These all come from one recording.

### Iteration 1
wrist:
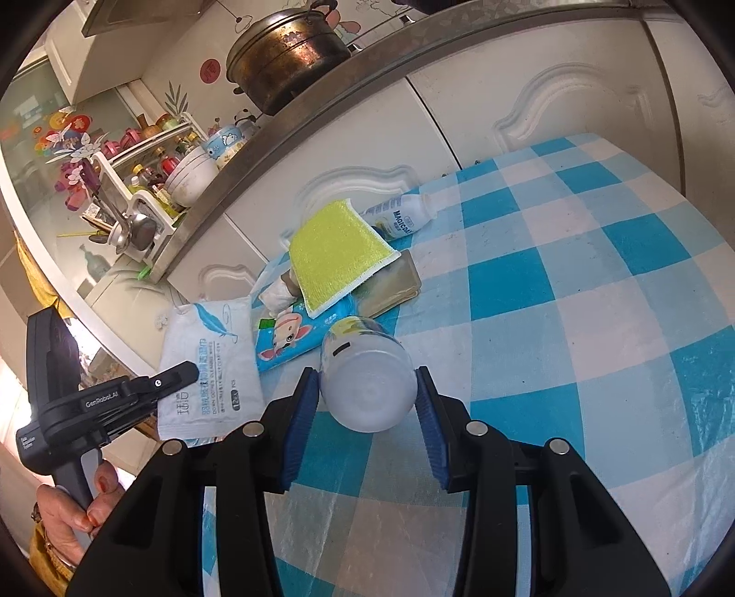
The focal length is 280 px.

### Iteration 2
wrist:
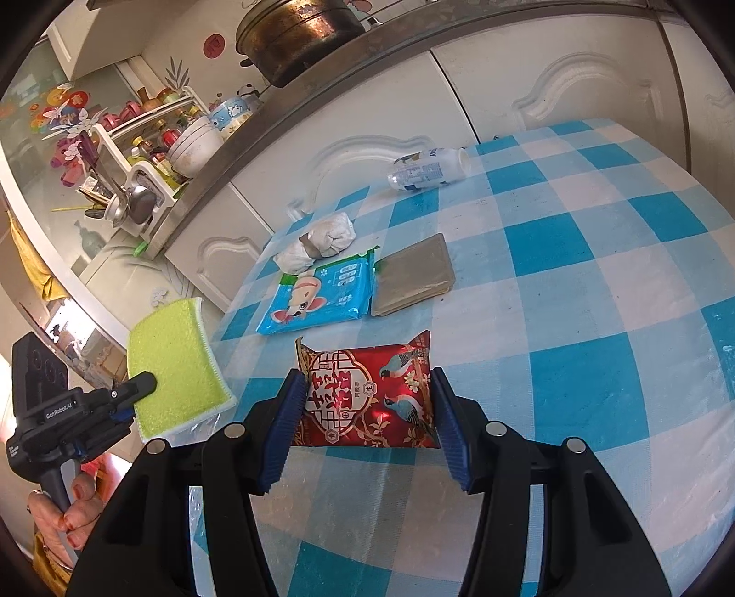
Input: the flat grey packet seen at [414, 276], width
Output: 6.1 cm.

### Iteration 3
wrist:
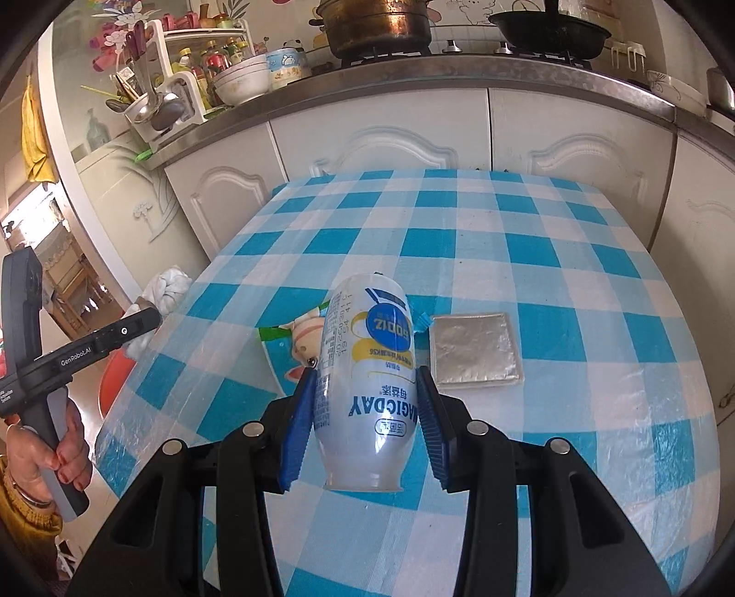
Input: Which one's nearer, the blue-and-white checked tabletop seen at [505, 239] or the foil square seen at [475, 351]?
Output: The foil square.
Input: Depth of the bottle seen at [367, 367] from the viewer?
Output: 9.7 cm.
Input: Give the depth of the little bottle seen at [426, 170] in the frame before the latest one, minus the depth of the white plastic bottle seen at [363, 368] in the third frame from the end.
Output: 16.9 cm.
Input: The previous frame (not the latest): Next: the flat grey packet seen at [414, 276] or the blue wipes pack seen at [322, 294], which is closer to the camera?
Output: The flat grey packet.
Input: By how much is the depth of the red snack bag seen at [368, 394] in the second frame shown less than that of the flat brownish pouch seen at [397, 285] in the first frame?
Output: 11.1 cm.
